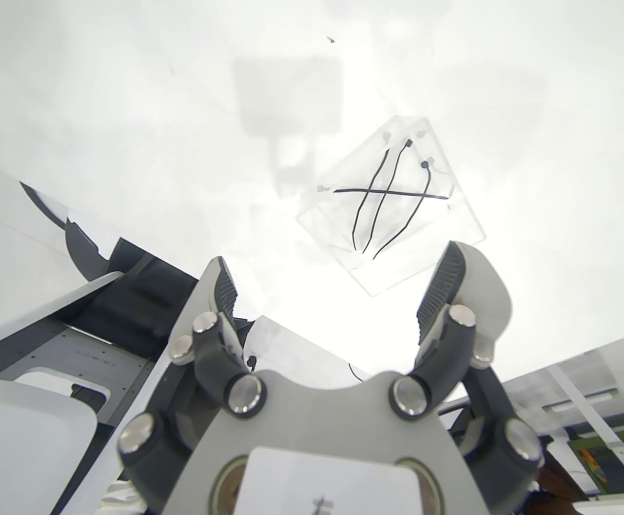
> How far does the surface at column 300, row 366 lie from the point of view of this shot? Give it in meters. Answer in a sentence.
The distance between the lens and the surface at column 300, row 366 is 1.486 meters.
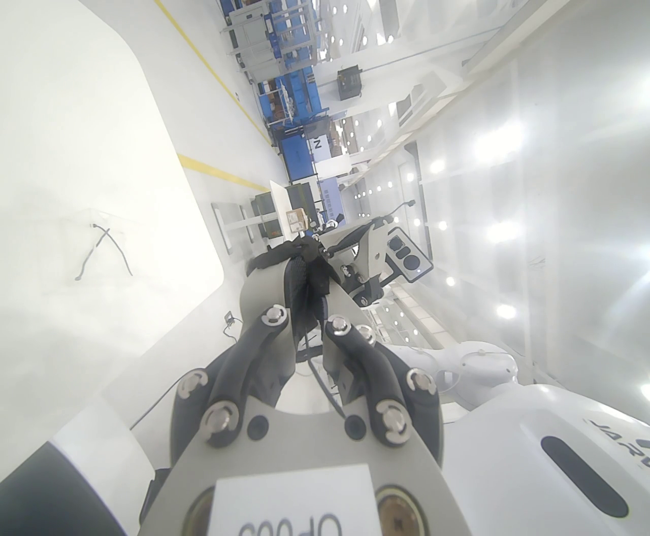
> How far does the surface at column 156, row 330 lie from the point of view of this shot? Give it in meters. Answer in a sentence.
The distance between the lens and the surface at column 156, row 330 is 0.389 meters.
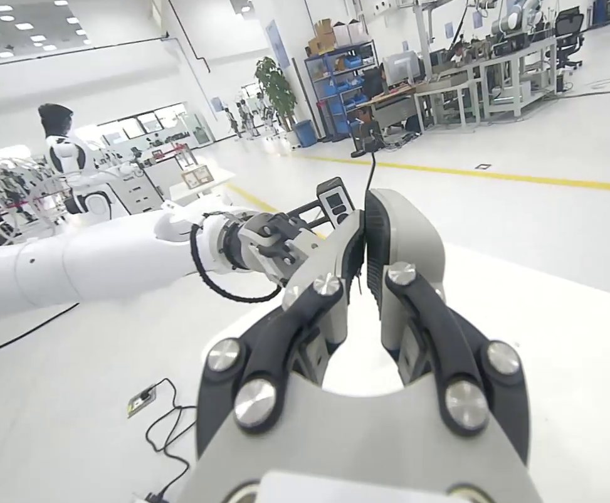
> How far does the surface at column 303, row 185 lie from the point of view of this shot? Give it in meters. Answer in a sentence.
The distance between the lens and the surface at column 303, row 185 is 3.596 meters.
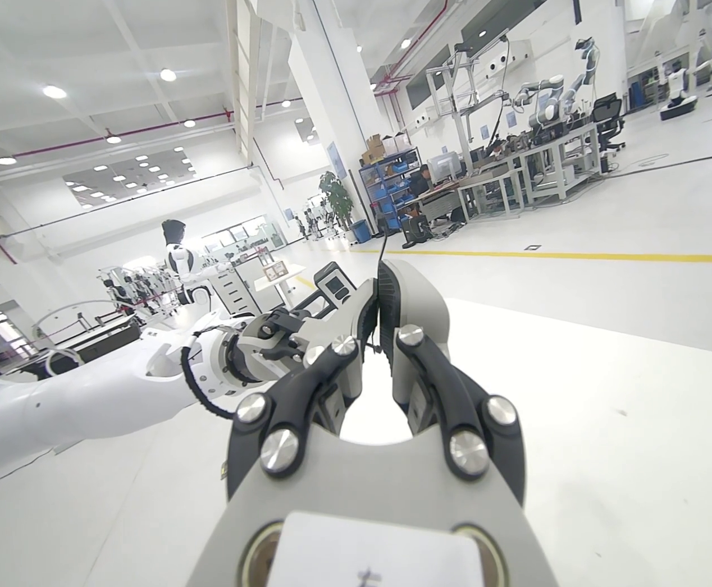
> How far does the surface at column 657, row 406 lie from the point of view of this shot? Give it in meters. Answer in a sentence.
The distance between the lens and the surface at column 657, row 406 is 0.324 meters.
